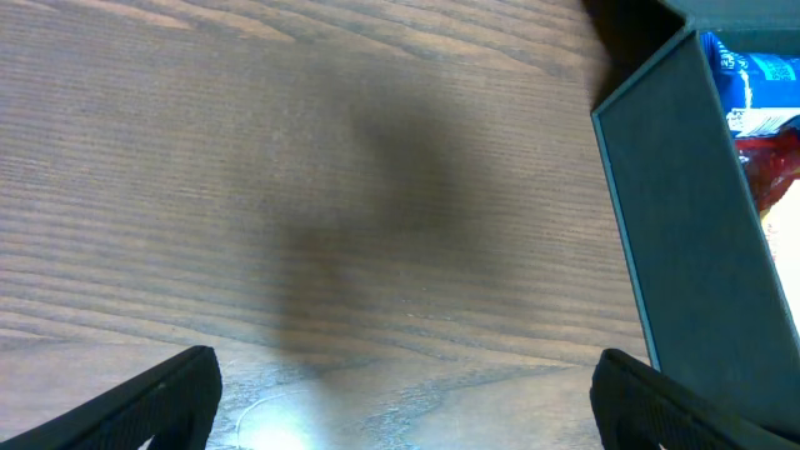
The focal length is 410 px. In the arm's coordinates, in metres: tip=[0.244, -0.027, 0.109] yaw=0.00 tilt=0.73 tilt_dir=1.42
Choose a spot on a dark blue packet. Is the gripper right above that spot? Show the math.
Dark blue packet: at (756, 81)
Spot straight below the gripper: (369, 350)
Offset right in the image ≈ 0.184 m
Offset up in the image ≈ 0.131 m
Image right, in the arm's axes = (cos(yaw), sin(yaw)) = (cos(0.00), sin(0.00)) = (1.000, 0.000)
Image up, in the arm's axes = (-sin(yaw), cos(yaw)) = (0.000, 1.000)
Move = offset right * image right + offset up * image up = 0.184 * (1.000, 0.000) + 0.131 * (0.000, 1.000) = (0.184, 0.131) m
New position = tip + move = (0.244, -0.027) + (0.184, 0.131) = (0.428, 0.104) m
Length of the move = sqrt(0.184^2 + 0.131^2) = 0.226 m
Lined up (within 0.02 m)? 0.226 >= 0.02, so no
